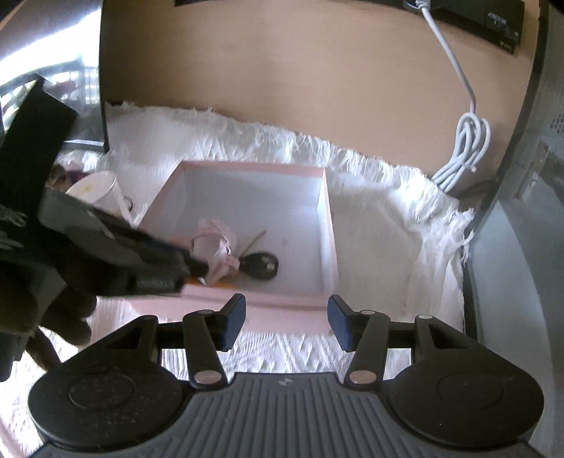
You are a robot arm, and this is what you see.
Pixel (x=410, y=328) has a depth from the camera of 3.1 inches.
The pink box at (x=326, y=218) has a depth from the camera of 11.5 inches.
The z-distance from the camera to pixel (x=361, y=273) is 11.7 inches.
